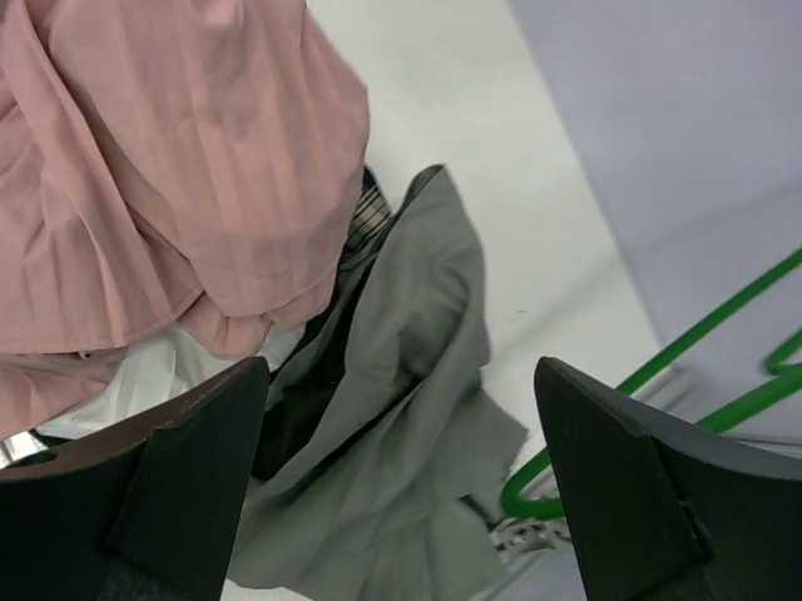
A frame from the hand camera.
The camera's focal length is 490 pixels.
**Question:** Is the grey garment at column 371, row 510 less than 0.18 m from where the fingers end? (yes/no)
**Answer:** no

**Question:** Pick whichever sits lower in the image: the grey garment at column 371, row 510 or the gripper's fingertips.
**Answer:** the grey garment at column 371, row 510

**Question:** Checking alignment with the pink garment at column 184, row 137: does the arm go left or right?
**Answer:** left

